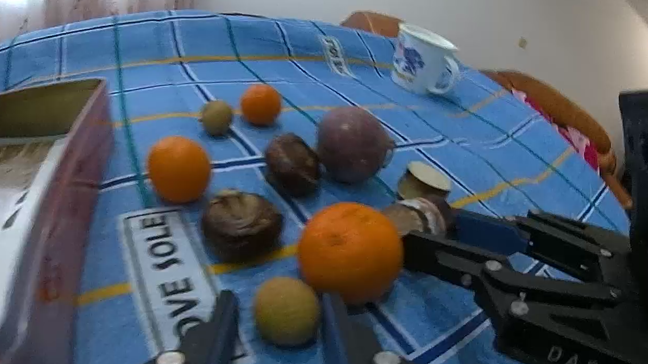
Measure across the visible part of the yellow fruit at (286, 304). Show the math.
Real size: about 2.6 cm
Edge pixels: (286, 277), (286, 345)
Size in the image = 345 - 277 = 68 px
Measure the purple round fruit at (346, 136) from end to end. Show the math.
Real size: about 4.8 cm
Edge pixels: (329, 111), (373, 175)
Size in the image = sqrt((373 - 329)^2 + (175 - 111)^2) = 78 px
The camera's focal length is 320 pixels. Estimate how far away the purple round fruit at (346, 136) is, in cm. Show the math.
Distance = focal length * real size / size in the image = 320 * 4.8 / 78 = 19.7 cm
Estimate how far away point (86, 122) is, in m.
0.142
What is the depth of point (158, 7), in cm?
161.7
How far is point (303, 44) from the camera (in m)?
0.416
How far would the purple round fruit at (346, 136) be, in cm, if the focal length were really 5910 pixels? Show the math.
Distance = focal length * real size / size in the image = 5910 * 4.8 / 78 = 363.7 cm
